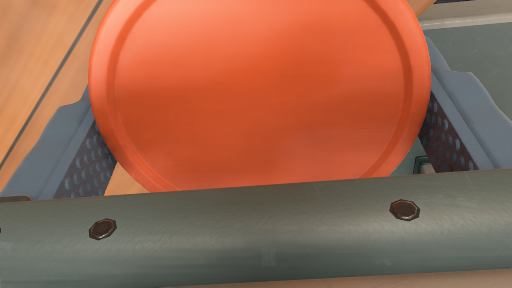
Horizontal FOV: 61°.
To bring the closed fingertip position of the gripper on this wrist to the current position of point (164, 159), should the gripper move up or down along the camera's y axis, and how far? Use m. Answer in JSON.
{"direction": "down", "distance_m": 0.031}

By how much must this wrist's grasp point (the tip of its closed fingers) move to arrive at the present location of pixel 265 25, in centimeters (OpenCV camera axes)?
(0.0, -0.3, -5.3)

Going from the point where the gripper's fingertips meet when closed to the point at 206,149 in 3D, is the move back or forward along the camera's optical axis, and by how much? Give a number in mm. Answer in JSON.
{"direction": "back", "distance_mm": 29}

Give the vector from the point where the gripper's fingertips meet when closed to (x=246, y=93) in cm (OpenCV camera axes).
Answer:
(-0.5, 1.3, -4.1)

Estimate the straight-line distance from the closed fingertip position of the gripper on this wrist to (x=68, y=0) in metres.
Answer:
0.167

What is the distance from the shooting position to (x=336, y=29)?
109mm

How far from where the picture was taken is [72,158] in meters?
0.114

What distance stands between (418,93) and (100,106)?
0.087 m

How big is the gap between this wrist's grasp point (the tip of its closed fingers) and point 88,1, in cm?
15.9

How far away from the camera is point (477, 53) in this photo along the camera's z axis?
0.858 metres

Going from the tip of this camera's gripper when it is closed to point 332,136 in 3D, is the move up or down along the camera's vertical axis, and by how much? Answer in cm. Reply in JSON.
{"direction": "down", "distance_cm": 2.4}

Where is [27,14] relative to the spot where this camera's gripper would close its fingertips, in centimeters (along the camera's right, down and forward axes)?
(-14.4, -5.4, 10.9)

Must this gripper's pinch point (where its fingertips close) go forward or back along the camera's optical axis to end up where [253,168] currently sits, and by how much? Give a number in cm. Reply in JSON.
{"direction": "back", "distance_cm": 2.5}

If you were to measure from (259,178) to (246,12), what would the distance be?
2.14 inches

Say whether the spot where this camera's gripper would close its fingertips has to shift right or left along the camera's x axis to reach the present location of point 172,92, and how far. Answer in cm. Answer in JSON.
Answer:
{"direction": "left", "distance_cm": 2.5}

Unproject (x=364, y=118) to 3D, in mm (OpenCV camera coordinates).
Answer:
(31, -7, 125)

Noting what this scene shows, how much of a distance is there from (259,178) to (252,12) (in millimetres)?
54

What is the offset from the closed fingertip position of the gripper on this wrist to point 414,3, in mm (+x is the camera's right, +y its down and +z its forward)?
(94, -59, 103)

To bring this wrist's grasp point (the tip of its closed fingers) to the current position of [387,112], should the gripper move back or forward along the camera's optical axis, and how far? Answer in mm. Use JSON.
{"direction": "back", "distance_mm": 38}

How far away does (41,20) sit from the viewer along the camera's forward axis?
273 mm
